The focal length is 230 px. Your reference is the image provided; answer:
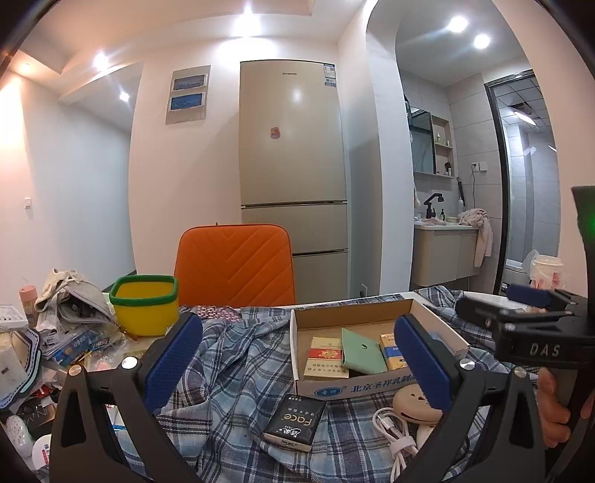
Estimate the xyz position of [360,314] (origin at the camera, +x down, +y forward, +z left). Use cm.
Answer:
(12.2, 39.7, -11.8)

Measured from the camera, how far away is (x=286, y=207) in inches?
41.84

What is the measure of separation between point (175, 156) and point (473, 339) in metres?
1.781

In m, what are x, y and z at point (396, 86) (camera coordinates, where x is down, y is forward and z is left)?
(-1.053, 1.107, -0.654)

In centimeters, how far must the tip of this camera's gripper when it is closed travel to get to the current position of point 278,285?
44.9

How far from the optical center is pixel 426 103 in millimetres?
1599

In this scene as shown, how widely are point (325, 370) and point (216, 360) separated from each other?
0.473ft

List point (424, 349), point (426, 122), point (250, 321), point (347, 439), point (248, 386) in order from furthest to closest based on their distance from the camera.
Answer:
point (426, 122) > point (250, 321) > point (248, 386) > point (347, 439) > point (424, 349)

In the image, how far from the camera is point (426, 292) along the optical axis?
1.663 feet

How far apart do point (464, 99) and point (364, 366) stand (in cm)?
252.5

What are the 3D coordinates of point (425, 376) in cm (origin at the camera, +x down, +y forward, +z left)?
(5.2, 7.0, -5.2)

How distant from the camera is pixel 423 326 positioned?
34.6cm

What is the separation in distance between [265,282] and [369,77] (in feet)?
4.548

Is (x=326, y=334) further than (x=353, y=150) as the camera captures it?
No

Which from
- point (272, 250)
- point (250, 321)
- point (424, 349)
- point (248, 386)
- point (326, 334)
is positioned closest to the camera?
point (424, 349)

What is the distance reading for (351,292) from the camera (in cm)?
173.4

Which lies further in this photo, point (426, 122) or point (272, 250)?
point (426, 122)

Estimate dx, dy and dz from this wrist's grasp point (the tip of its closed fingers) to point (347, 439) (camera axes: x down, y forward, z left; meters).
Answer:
(0.157, 0.034, -0.051)

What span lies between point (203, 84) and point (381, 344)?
6.172ft

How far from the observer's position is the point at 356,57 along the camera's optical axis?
1.170 metres

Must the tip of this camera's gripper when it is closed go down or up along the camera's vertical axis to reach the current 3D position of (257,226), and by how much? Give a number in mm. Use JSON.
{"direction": "up", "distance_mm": 94}

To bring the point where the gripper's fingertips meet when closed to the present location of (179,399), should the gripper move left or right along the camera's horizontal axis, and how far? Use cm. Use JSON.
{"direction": "left", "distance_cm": 11.9}

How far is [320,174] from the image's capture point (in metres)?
1.063

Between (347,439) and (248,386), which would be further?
(248,386)

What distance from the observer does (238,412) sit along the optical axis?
0.193 m

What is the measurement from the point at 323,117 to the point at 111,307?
1.152 meters

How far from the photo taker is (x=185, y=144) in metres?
1.366
